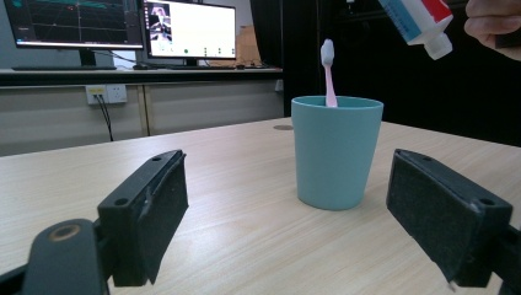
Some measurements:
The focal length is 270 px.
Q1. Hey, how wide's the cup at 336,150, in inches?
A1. Around 2.8 in

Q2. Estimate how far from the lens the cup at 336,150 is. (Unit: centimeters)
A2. Around 23.4 cm

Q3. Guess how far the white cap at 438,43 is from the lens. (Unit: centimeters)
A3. Around 23.3 cm

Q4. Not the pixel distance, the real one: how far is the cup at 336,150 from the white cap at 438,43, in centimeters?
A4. Around 13.0 cm

